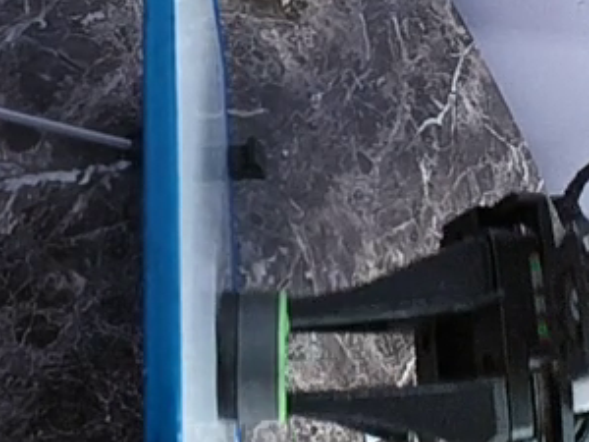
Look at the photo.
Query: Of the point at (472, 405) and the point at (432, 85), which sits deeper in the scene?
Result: point at (432, 85)
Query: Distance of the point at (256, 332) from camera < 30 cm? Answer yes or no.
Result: yes
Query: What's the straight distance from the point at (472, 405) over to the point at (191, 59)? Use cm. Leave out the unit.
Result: 13.8
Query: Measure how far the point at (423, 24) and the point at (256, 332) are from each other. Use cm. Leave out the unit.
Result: 46.5
